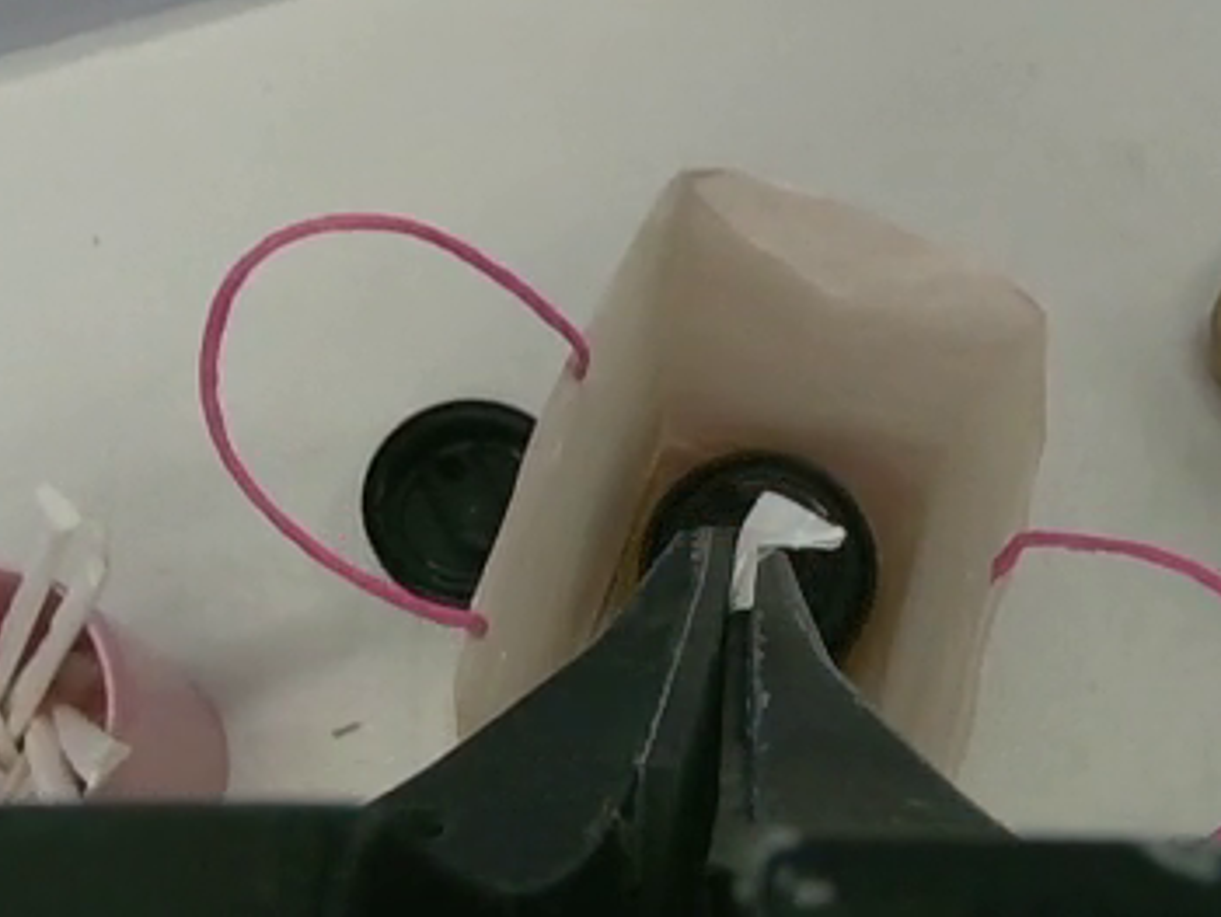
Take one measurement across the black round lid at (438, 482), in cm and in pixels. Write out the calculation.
Real span ~ 8.1 cm
Opposite edges: (405, 584), (466, 402)
Span in the image = sqrt((466 - 405)**2 + (584 - 402)**2) = 192 px
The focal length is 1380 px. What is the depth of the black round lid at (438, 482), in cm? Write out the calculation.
Distance from the camera = focal length * real span / span in the image = 1380 * 8.1 / 192 = 58.2 cm
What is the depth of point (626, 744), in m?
0.089
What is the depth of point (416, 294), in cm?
64.6
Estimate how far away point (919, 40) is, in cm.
74.1
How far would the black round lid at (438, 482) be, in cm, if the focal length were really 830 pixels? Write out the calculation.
Distance from the camera = focal length * real span / span in the image = 830 * 8.1 / 192 = 35.0 cm
